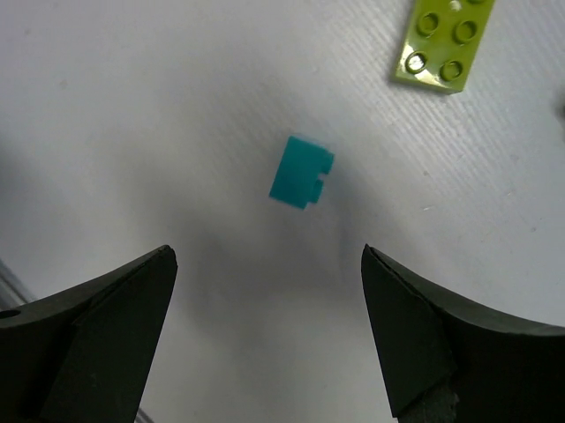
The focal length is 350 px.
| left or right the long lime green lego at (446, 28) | Right. |
